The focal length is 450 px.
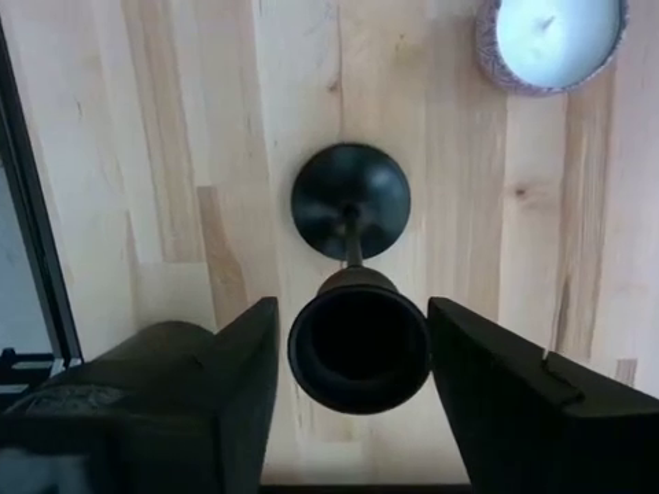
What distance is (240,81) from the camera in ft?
0.82

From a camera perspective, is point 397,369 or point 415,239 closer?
point 397,369

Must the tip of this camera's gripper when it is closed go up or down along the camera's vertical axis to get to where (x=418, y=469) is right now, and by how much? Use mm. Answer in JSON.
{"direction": "down", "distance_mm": 140}

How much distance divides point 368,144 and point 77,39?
0.17 metres

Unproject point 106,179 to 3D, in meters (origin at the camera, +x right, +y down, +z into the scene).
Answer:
(-0.137, -0.042, 0.270)

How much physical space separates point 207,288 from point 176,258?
2.8 centimetres

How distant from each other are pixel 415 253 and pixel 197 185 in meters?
0.14

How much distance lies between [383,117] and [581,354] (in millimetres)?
195

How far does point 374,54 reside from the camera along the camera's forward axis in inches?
9.52

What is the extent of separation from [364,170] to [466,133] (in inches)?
2.40

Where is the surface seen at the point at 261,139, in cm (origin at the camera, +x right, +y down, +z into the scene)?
(-3.9, -6.2, 25.8)

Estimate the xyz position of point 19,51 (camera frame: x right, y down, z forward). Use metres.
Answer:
(-0.178, -0.113, 0.251)

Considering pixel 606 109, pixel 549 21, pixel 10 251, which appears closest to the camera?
pixel 549 21

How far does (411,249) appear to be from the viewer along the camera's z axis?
272mm

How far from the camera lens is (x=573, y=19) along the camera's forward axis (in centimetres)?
20.7

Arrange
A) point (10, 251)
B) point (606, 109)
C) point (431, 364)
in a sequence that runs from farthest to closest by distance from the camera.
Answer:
point (10, 251), point (606, 109), point (431, 364)

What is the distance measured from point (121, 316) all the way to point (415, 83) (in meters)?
0.24

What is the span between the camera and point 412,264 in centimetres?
27.5

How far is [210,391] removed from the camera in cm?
6.2

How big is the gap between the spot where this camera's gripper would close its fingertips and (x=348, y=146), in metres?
0.16

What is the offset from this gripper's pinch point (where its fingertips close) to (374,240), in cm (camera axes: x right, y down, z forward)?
(1.7, -2.2, 14.9)

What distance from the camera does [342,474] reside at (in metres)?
0.32

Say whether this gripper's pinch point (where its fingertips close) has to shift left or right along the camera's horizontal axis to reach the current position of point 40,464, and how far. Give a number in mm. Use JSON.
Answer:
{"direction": "left", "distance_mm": 30}

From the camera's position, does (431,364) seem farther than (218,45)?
No

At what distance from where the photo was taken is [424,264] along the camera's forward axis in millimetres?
275

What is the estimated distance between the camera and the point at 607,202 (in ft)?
0.85

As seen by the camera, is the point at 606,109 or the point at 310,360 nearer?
the point at 310,360
